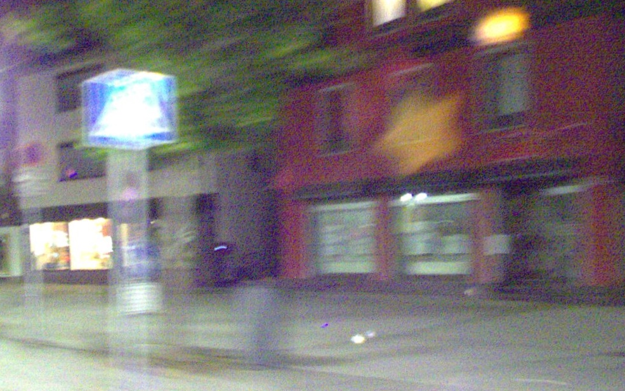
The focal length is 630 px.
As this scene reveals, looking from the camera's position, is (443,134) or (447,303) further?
(443,134)

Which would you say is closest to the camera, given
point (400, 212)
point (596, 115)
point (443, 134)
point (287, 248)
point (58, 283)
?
point (596, 115)

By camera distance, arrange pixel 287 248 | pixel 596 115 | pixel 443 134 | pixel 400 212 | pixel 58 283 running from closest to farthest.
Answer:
pixel 596 115 → pixel 443 134 → pixel 400 212 → pixel 287 248 → pixel 58 283

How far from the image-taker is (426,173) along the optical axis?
17189 mm

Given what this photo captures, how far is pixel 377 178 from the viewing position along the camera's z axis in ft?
59.5

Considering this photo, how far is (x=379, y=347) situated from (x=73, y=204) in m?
17.7

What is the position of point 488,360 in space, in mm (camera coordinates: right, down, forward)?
(2233, 2095, 8639)

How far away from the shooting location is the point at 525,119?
15937 millimetres

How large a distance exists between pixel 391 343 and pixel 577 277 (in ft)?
22.1

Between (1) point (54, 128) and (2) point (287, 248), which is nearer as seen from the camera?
(2) point (287, 248)

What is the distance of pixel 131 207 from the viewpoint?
73.5ft

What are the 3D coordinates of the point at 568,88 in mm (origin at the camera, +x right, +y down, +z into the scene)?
(5536, -2242, 15520)

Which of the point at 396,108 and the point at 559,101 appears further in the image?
the point at 396,108

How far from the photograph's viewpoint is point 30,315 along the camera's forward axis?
14.2 m

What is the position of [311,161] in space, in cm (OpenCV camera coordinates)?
(-6, -98, 1944)

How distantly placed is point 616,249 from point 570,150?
2.32 m

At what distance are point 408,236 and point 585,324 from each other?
20.9 ft

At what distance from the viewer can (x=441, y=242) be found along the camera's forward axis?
17.6m

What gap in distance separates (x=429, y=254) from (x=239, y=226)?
7.67 m

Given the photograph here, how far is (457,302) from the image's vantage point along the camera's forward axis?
15.6 metres

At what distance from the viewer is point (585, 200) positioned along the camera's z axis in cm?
1511

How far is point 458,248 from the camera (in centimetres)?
1710

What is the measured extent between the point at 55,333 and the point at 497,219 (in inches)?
423
